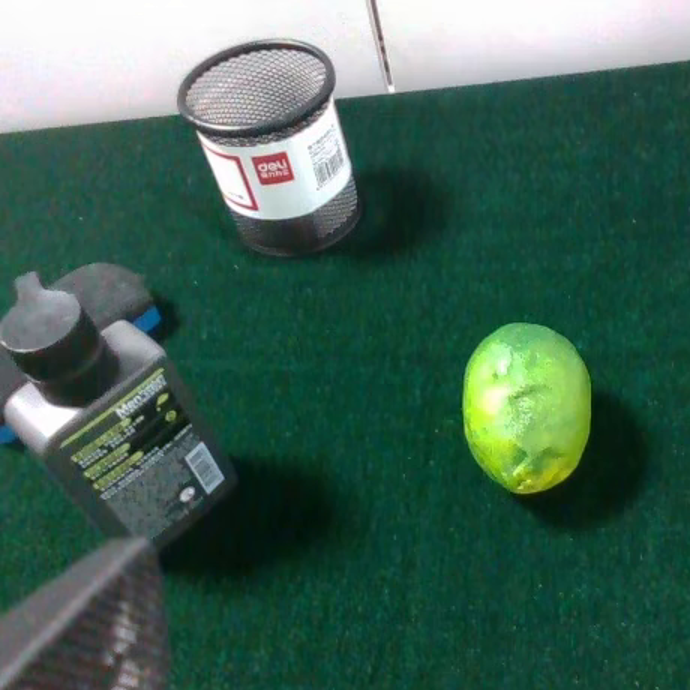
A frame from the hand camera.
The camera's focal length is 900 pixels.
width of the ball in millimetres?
It's about 58 millimetres across.

